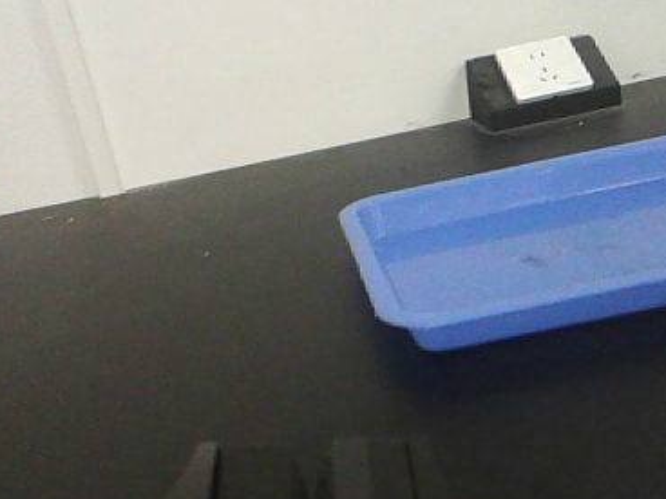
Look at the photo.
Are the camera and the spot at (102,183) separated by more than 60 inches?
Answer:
Nope
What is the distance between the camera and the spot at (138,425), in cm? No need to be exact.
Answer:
51 centimeters
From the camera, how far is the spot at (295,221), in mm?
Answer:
809 millimeters
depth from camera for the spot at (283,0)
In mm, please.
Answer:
986 millimeters
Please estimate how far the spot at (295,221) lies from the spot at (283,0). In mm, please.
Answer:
304 millimeters
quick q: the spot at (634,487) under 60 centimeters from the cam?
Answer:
Yep
